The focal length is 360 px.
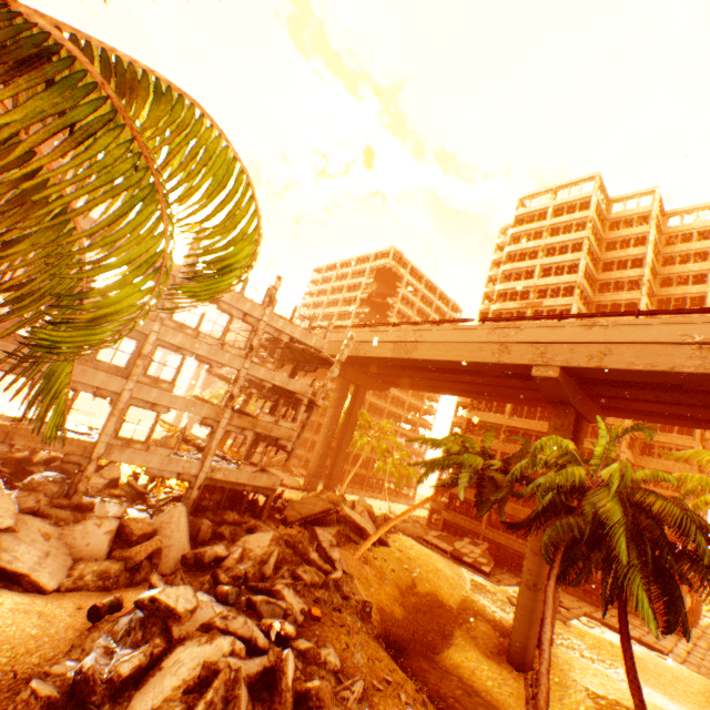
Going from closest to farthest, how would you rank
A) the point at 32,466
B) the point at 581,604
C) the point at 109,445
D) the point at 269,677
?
the point at 269,677
the point at 109,445
the point at 32,466
the point at 581,604

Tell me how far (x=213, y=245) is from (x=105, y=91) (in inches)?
57.0

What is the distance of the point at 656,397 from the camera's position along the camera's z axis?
72.3 ft

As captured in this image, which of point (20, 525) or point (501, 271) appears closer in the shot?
point (20, 525)

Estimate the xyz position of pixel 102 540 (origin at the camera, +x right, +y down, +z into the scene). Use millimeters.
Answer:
(-10092, 7430, 14195)

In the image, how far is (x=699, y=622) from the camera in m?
41.7

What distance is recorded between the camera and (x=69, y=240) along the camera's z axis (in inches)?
88.4

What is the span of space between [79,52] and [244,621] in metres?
12.6

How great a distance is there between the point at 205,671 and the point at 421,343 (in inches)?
995

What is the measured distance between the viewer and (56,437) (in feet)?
14.0

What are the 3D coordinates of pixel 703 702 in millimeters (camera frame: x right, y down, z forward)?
(20716, 20650, 21078)

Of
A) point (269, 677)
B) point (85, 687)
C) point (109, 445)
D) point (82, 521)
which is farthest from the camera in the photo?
point (109, 445)

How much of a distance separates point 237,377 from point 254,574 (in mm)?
9952

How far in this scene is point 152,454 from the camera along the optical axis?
17516mm

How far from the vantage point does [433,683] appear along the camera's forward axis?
1630cm

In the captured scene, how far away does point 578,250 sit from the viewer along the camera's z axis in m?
45.1

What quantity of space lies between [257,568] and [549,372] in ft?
64.8

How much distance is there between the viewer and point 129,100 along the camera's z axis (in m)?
2.97

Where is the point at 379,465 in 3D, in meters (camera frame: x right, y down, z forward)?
(2.78, 12.31, 39.59)

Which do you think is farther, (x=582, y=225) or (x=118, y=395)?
(x=582, y=225)

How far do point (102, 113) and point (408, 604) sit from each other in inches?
1053

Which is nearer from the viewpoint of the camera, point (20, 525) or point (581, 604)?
point (20, 525)

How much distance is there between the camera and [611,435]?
14.1 meters
